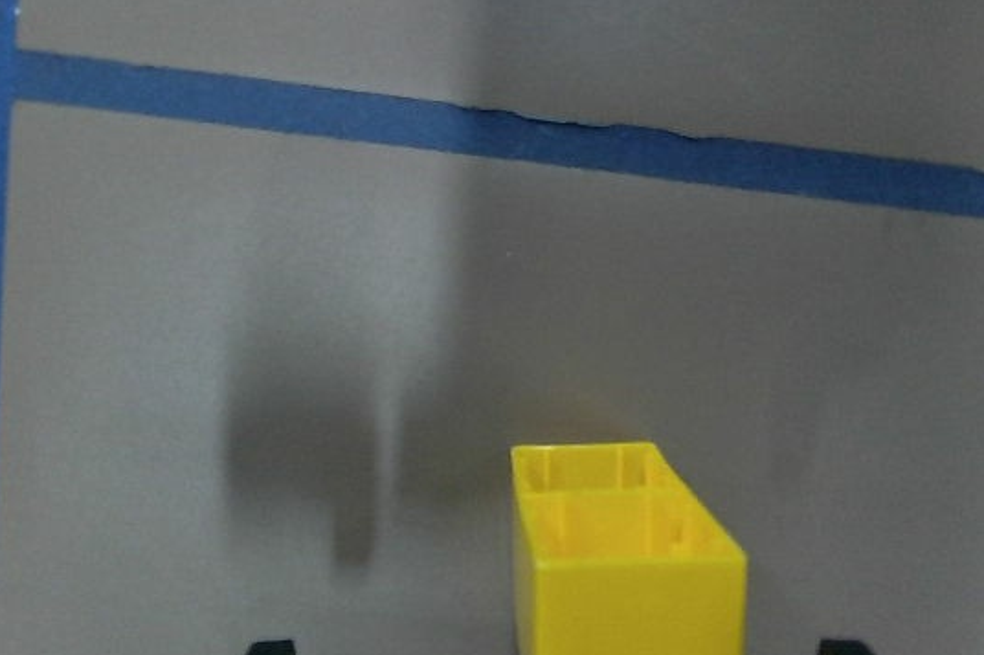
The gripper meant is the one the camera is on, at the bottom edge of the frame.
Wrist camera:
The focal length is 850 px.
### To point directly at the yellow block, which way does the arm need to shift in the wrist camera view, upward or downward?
Up.

